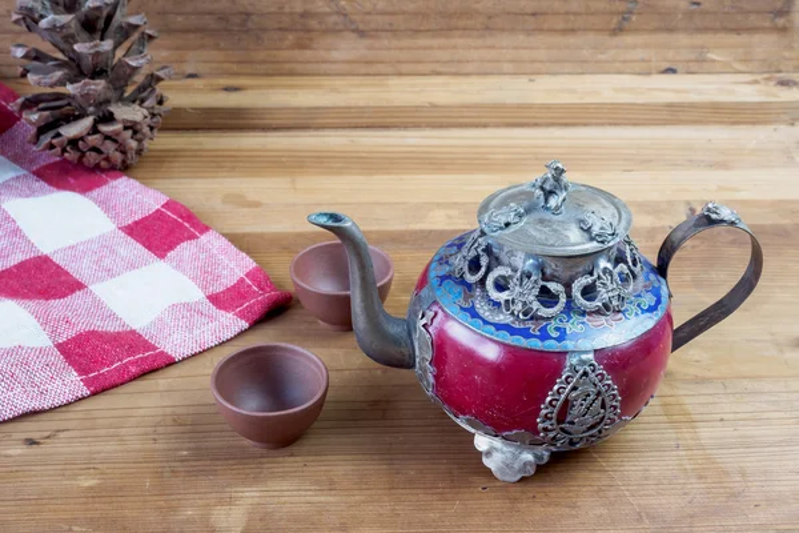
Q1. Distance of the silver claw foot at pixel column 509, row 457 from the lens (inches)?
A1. 20in

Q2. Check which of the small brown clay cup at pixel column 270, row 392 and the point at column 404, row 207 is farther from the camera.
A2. the point at column 404, row 207

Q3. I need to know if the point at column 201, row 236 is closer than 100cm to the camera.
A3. yes

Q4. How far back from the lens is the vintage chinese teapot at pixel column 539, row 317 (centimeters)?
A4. 49cm

